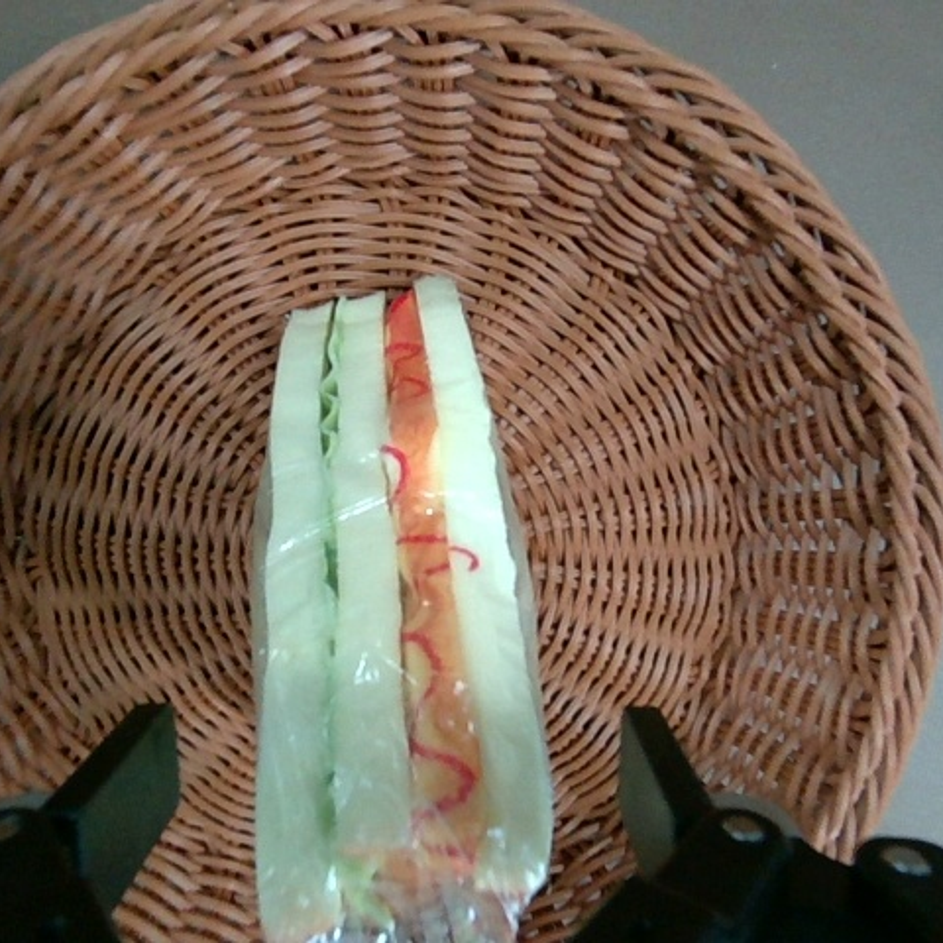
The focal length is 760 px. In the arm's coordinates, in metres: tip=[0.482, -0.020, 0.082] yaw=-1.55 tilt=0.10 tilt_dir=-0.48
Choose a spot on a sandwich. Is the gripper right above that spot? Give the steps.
Sandwich: pixel (397, 627)
Going straight down, the gripper lands at: (404, 725)
Gap right in the image ≈ 0.001 m
Gap up in the image ≈ 0.027 m
Image right, in the arm's axes = (cos(yaw), sin(yaw)) = (cos(-1.55), sin(-1.55)) = (0.021, -1.000)
Image up, in the arm's axes = (-sin(yaw), cos(yaw)) = (1.000, 0.021)
Move = gap right × image right + gap up × image up = 0.001 × (0.021, -1.000) + 0.027 × (1.000, 0.021) = (0.027, 0.000) m
New position = tip + move = (0.482, -0.020) + (0.027, 0.000) = (0.509, -0.020) m
Length of the move = √(0.027² + 0.000²) = 0.027 m
Lined up (within 0.02 m)? 0.027 ≥ 0.02, so no
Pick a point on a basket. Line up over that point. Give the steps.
Basket: pixel (63, 391)
Going straight down, the gripper lands at: (404, 725)
Gap right in the image ≈ -0.098 m
Gap up in the image ≈ 0.075 m
Image right, in the arm's axes = (cos(yaw), sin(yaw)) = (cos(-1.55), sin(-1.55)) = (0.021, -1.000)
Image up, in the arm's axes = (-sin(yaw), cos(yaw)) = (1.000, 0.021)
Move = gap right × image right + gap up × image up = -0.098 × (0.021, -1.000) + 0.075 × (1.000, 0.021) = (0.073, 0.100) m
New position = tip + move = (0.482, -0.020) + (0.073, 0.100) = (0.555, 0.080) m
Length of the move = √(0.073² + 0.100²) = 0.124 m
Already lined up (within 0.02 m)? 0.124 ≥ 0.02, so no
